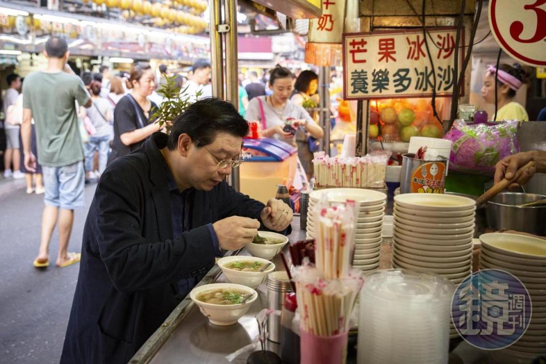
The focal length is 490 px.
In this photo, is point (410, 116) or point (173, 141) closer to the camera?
point (173, 141)

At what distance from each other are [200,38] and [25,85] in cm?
1534

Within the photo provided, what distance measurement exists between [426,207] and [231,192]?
1.50 m

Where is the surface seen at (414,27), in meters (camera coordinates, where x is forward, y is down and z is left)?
(3.94, -1.24, -1.14)

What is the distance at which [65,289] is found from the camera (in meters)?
4.59

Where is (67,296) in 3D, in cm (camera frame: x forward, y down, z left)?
(444, 104, 186)

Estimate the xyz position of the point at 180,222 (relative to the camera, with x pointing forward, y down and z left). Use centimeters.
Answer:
(236, 20, 44)

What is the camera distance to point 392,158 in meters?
3.63

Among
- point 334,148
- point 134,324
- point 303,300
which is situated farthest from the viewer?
point 334,148

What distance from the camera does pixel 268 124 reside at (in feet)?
18.5

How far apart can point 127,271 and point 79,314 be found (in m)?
0.46

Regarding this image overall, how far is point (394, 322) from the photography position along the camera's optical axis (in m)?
1.16

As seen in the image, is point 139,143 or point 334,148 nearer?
point 139,143

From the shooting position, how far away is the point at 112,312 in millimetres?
1969

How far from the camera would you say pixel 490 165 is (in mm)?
2816

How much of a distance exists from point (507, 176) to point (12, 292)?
4.26m

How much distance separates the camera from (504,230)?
194 cm

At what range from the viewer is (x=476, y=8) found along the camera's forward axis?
170 inches

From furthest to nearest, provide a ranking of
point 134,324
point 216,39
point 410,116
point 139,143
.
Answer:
point 139,143
point 410,116
point 216,39
point 134,324

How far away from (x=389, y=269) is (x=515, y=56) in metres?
1.74

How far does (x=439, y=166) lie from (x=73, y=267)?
4131 millimetres

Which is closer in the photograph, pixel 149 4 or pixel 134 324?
pixel 134 324

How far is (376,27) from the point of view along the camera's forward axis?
404 centimetres
